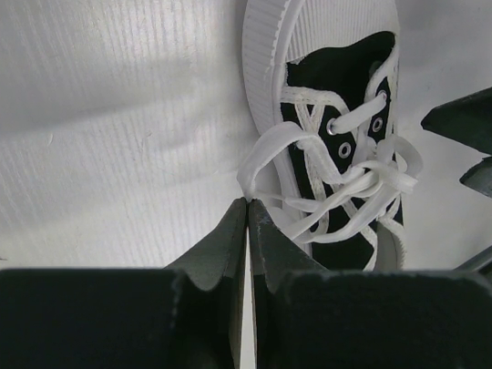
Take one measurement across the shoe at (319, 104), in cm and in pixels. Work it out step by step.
Physical span ≈ 8.8 cm
Opposite edges: (248, 102), (395, 107)
Apparent span = √((395 - 248)² + (107 - 102)²) = 147 px
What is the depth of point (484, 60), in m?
0.32
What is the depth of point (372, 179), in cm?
18.3
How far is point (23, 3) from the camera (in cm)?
13.6
